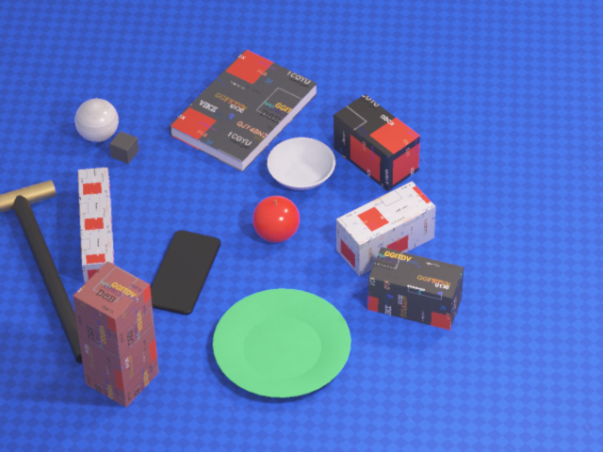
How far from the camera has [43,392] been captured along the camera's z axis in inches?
115.94

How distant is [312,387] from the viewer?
2924 millimetres

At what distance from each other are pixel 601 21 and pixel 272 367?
34.75 inches

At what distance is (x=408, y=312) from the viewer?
300.7cm

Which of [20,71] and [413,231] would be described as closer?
[413,231]

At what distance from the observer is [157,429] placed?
2.899 meters

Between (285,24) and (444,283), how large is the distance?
658 millimetres

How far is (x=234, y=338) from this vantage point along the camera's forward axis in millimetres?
2991

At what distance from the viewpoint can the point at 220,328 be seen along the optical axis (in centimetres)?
299.5

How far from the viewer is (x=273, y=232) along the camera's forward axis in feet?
10.108

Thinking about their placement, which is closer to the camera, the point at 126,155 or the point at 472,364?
the point at 472,364

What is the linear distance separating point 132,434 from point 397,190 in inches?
21.28

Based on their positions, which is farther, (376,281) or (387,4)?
(387,4)

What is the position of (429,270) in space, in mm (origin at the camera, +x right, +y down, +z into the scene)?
(181, 63, 2986)

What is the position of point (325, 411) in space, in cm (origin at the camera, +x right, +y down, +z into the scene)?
(3.3, 25.8, 291.6)

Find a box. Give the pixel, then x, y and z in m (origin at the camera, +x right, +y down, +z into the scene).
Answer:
[116, 333], at (-0.246, 0.144, 2.801)

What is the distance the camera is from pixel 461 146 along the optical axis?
324.6cm

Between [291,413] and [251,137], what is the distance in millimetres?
511
